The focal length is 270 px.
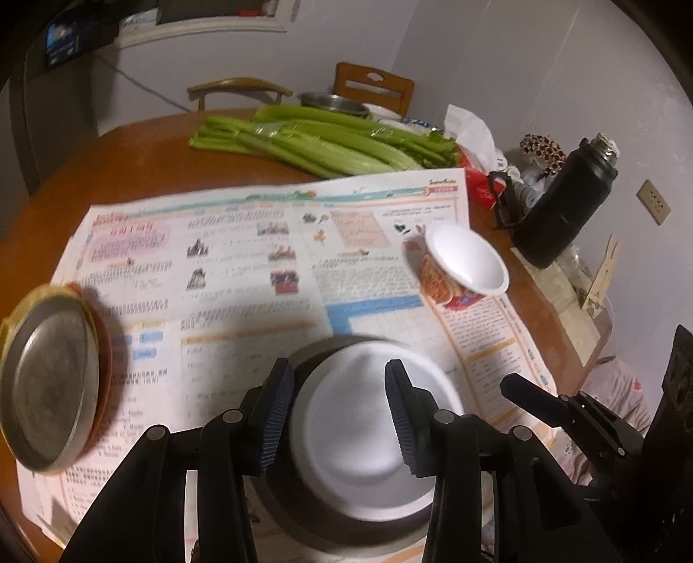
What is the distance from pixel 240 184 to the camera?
320 millimetres

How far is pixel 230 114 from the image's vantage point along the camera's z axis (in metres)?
0.48

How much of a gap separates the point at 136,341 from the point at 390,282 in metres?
0.25

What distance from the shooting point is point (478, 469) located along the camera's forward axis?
53 millimetres

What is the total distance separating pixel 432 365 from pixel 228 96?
54.61 inches

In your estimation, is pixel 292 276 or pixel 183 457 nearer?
pixel 183 457

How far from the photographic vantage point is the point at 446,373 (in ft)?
0.75

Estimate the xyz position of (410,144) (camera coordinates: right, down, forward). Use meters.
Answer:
(0.113, -0.253, 0.383)

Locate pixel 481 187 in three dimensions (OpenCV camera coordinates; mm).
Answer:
(278, -217, 450)

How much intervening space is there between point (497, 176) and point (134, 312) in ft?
1.96

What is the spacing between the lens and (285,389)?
10.8 cm

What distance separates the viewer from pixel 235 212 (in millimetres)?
282

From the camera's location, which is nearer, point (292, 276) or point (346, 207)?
point (292, 276)

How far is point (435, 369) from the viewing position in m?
0.16

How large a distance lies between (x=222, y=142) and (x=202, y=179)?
102 mm

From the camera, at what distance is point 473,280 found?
1.000ft

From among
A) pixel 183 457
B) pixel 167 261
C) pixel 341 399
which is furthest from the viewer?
pixel 167 261

